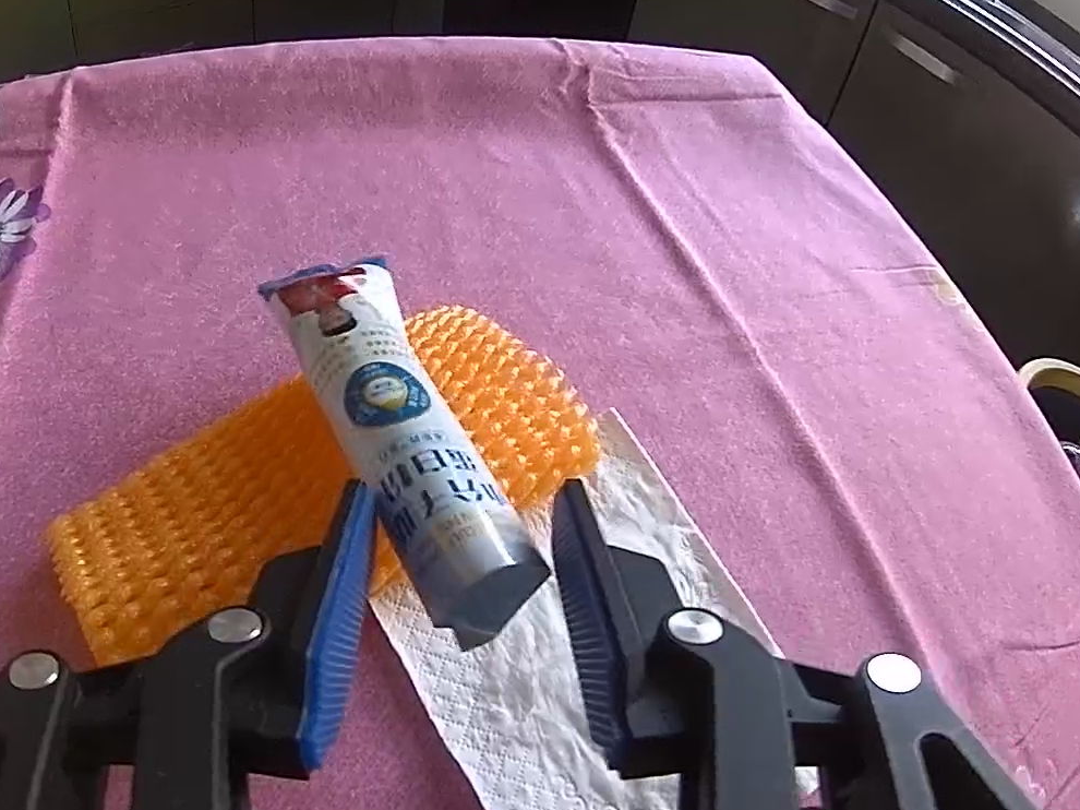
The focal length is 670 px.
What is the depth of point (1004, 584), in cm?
17.2
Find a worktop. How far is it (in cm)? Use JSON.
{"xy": [686, 233], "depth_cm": 28.1}
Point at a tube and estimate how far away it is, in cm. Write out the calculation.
Position in the image: (397, 435)
Endpoints: (353, 475), (456, 420)
Size in pixels = sqrt((456 - 353)^2 + (475 - 420)^2) = 117 px
Real size: about 2.2 cm
Depth = focal length * real size / size in pixels = 670 * 2.2 / 117 = 12.6 cm
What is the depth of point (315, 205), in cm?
26.4
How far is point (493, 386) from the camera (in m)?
0.18
